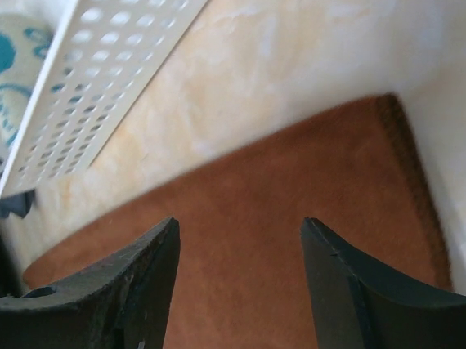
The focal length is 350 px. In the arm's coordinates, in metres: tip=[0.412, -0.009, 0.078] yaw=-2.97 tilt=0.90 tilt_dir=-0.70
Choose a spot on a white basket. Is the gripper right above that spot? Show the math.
White basket: at (130, 13)
Where the gripper would land: (315, 192)
Offset right in the picture ≈ -0.082 m
Offset up in the picture ≈ 0.093 m
Picture right, in the arm's axes = (cos(yaw), sin(yaw)) = (cos(-2.97), sin(-2.97)) = (-0.985, -0.171)
Picture up, in the arm's axes = (-sin(yaw), cos(yaw)) = (0.171, -0.985)
Move = offset right * picture right + offset up * picture up = -0.082 * (-0.985, -0.171) + 0.093 * (0.171, -0.985) = (0.097, -0.078) m
New position = tip + move = (0.412, -0.009) + (0.097, -0.078) = (0.509, -0.087) m
Distance to move = sqrt(0.097^2 + (-0.078)^2) = 0.124 m
Lined up (within 0.02 m)? 0.124 >= 0.02, so no
